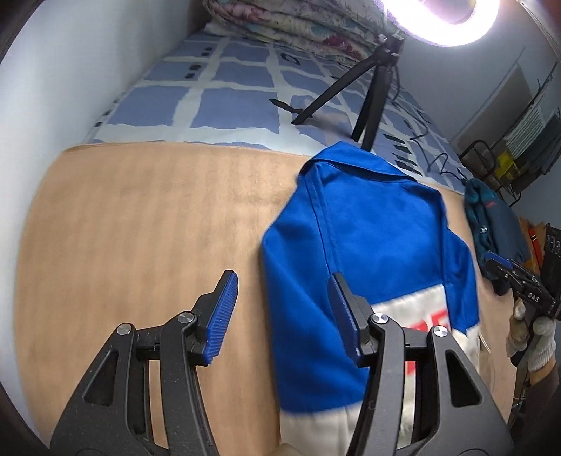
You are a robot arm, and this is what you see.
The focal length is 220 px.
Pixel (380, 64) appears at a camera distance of 21cm.
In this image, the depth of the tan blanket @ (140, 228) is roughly 14cm.
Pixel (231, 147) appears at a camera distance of 21cm.
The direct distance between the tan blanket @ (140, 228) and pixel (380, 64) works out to 34cm.
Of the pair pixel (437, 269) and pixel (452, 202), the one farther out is pixel (452, 202).
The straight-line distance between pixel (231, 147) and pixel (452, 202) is 39cm.
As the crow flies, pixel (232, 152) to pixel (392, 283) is 20cm.
